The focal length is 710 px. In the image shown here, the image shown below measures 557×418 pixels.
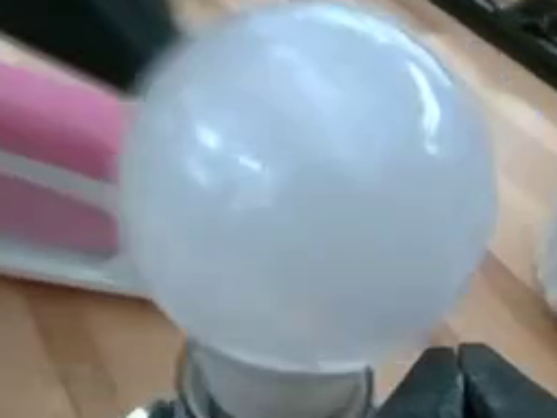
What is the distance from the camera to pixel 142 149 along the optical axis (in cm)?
10.2

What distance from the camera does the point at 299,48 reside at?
99 mm

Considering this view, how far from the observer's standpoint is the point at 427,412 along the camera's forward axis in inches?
3.03

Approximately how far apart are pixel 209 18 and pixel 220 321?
36.1 centimetres

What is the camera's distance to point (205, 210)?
0.314 feet

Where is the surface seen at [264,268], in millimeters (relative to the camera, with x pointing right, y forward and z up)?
(-1, 94, -8)

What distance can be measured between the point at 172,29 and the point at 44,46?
0.073ft

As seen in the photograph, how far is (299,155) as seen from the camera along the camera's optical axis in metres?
0.093

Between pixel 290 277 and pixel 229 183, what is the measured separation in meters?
0.015

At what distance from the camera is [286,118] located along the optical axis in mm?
95

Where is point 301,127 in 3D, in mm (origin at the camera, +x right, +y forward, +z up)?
(3, 94, 11)

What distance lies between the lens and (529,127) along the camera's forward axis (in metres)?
0.370

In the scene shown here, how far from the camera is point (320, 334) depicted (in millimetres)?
97

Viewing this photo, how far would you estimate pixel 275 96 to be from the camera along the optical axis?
96mm

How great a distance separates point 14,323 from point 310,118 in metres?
0.186

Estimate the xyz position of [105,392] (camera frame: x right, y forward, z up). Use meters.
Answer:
(-0.053, 0.228, -0.058)

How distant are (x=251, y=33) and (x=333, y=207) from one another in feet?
0.092
